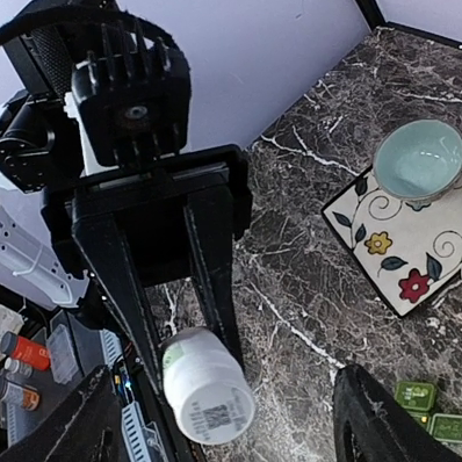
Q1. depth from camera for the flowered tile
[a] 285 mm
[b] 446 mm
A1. b

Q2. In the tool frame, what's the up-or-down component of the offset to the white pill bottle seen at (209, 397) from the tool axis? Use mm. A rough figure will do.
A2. down 18 mm

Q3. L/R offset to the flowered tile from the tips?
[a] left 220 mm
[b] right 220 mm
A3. b

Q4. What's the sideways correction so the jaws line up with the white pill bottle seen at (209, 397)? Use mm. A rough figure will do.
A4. left 5 mm

